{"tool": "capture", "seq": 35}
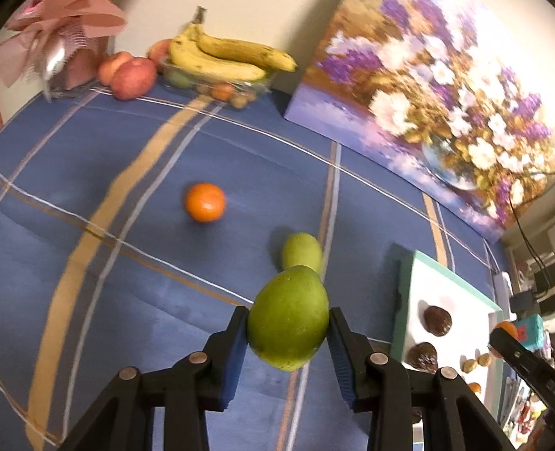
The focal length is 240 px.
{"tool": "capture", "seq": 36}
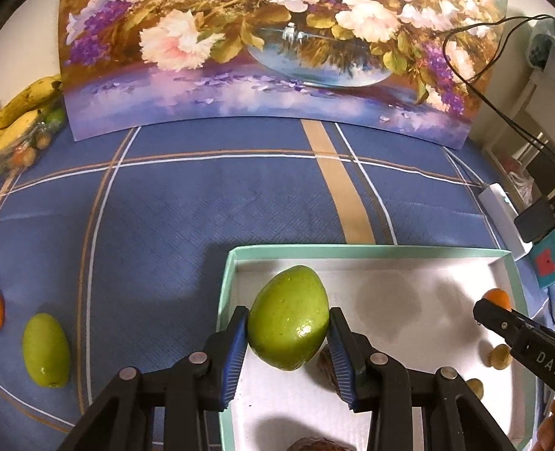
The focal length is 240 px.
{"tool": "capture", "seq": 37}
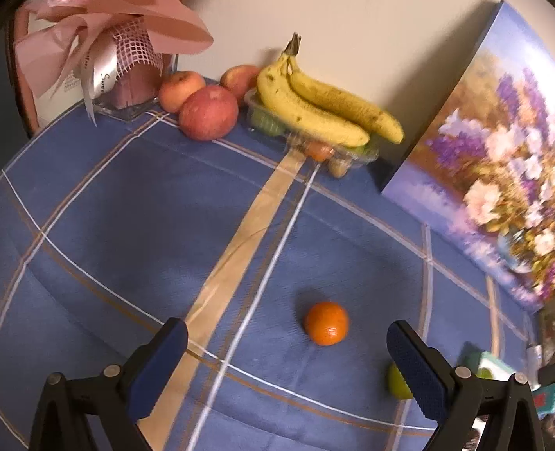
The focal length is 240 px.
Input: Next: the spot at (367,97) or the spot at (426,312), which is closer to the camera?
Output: Checking the spot at (367,97) against the spot at (426,312), the one with less depth is the spot at (426,312).
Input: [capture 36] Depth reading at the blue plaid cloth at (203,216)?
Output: The range from the camera to the blue plaid cloth at (203,216) is 17.1 cm.
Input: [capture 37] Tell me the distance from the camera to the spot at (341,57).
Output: The camera is separated from the spot at (341,57) by 28.5 cm.
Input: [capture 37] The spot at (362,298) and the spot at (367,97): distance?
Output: The direct distance between the spot at (362,298) and the spot at (367,97) works out to 29.5 cm.
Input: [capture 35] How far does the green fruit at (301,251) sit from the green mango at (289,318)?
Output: From the green mango at (289,318) to the green fruit at (301,251) it is 11.9 cm.
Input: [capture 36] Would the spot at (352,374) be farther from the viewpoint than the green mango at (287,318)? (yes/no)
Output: No.
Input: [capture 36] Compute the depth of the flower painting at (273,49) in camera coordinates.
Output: The flower painting at (273,49) lies at roughly 20.1 cm from the camera.
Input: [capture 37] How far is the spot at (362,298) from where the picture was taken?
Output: The distance between the lens and the spot at (362,298) is 22.9 cm.
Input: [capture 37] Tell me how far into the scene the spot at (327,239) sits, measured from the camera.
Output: The spot at (327,239) has a depth from the camera of 25.5 cm.
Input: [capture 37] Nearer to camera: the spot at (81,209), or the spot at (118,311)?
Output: From the camera's viewpoint, the closer of the spot at (81,209) and the spot at (118,311) is the spot at (118,311).
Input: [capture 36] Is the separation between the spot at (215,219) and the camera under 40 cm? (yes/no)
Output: Yes.
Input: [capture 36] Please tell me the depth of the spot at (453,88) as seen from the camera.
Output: The estimated depth of the spot at (453,88) from the camera is 23.5 cm.
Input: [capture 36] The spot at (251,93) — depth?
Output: The spot at (251,93) is at a depth of 23.4 cm.
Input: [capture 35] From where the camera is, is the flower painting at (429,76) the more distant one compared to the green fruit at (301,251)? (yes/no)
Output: Yes.
